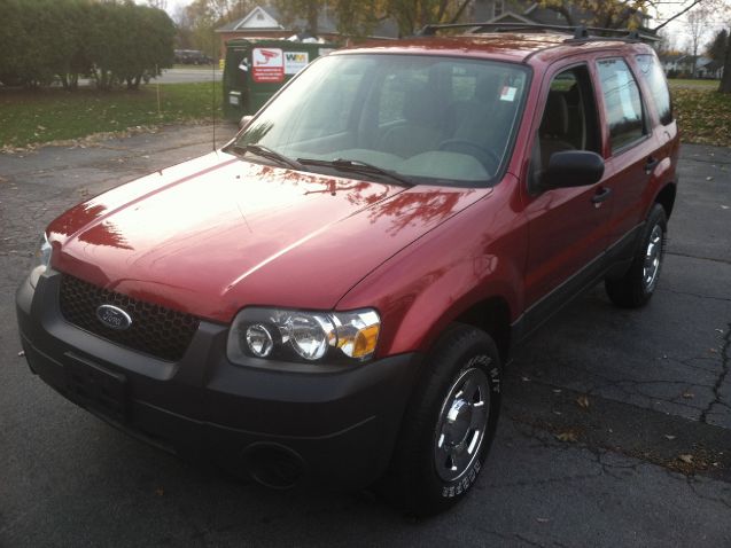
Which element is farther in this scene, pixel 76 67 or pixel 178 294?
pixel 76 67

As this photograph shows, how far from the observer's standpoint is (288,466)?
2.37 m

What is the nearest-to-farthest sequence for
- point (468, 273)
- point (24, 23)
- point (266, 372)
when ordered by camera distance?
point (266, 372)
point (468, 273)
point (24, 23)

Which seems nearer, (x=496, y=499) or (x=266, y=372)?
(x=266, y=372)

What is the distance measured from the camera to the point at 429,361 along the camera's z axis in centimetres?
255

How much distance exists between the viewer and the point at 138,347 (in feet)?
8.19

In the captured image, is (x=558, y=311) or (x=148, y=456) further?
(x=558, y=311)

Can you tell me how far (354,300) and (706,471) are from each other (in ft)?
6.68

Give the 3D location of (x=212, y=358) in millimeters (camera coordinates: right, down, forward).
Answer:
(-501, 277, 2301)

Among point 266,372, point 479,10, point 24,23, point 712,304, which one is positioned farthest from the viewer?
point 479,10

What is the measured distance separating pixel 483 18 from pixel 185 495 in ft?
175

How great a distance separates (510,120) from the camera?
334 centimetres

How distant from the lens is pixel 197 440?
2.38 m

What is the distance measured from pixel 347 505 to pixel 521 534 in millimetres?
710

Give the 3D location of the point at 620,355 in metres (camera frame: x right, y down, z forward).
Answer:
(1.62, 0.52, 4.44)

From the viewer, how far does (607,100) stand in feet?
13.5

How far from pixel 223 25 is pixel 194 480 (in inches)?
2874

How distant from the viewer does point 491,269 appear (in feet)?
9.39

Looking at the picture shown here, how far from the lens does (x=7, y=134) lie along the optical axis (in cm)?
1245

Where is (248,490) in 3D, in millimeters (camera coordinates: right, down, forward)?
(-500, 924, 2993)

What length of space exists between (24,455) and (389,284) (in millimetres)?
1970

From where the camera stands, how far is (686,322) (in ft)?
16.4

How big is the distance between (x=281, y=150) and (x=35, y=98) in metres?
16.3
